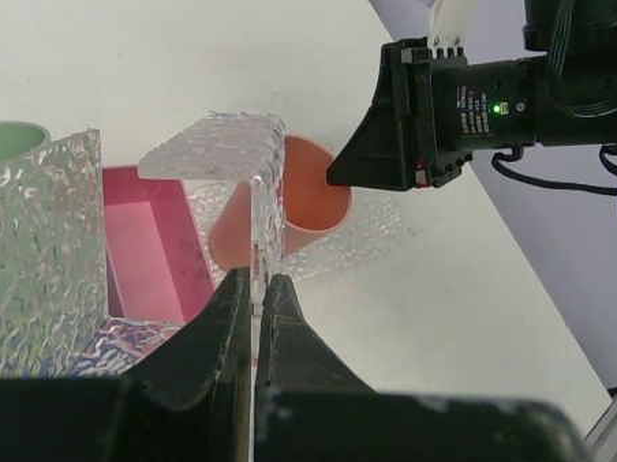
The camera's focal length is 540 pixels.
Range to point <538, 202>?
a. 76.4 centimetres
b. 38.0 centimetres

a.

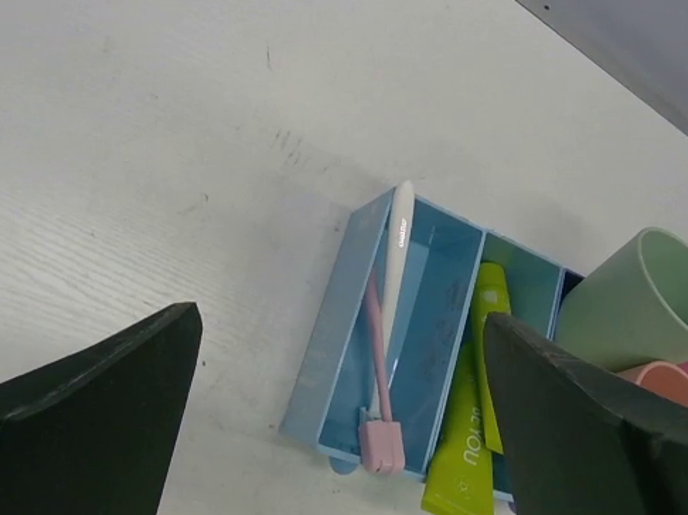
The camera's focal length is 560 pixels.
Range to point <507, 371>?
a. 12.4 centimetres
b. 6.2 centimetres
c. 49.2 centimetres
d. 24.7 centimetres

a.

